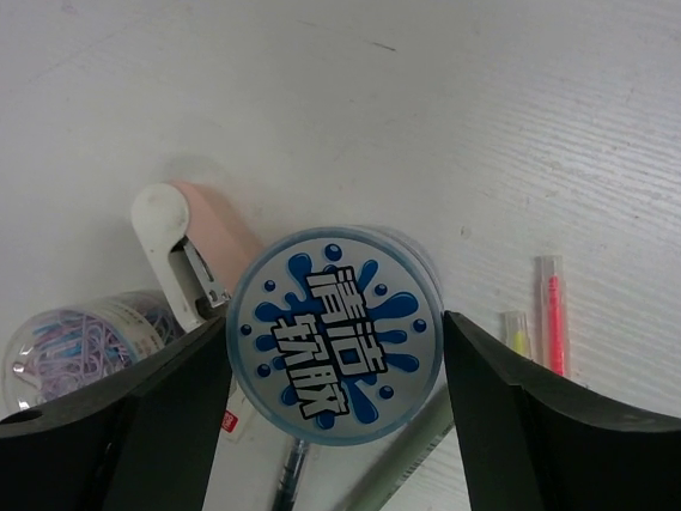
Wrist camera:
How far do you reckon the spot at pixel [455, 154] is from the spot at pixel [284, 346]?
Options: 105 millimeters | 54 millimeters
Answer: 105 millimeters
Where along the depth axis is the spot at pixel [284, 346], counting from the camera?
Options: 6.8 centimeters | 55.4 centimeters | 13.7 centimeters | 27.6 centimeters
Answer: 13.7 centimeters
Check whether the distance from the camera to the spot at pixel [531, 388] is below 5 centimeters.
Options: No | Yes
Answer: No
